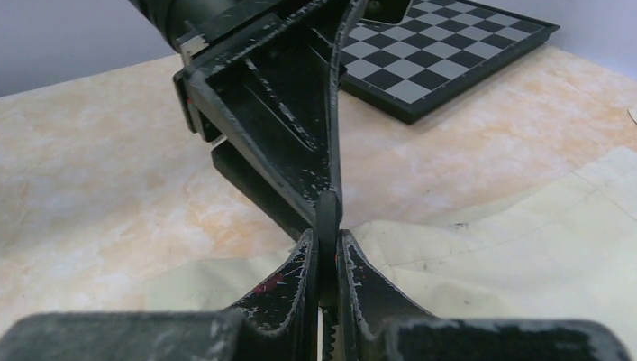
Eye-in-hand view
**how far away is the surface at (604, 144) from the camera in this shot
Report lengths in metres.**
0.359 metres.

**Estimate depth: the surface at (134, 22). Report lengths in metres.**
0.557 metres.

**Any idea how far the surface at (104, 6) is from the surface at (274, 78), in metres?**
0.486 metres.

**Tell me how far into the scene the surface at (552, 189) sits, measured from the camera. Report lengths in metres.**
0.303 metres.

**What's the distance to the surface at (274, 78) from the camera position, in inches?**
6.8 inches.

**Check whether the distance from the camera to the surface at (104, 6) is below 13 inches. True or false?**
False.

